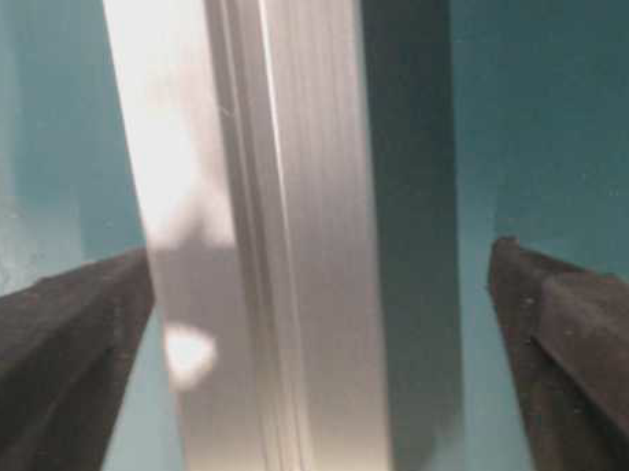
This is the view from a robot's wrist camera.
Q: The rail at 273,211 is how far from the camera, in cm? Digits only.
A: 11.4
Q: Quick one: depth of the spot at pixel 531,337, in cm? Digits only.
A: 13.3
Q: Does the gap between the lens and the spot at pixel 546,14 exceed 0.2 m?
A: no
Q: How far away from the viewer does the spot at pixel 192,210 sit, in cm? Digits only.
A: 11.1
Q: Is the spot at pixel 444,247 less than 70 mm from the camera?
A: no
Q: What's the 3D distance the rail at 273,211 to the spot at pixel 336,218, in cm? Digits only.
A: 0.9
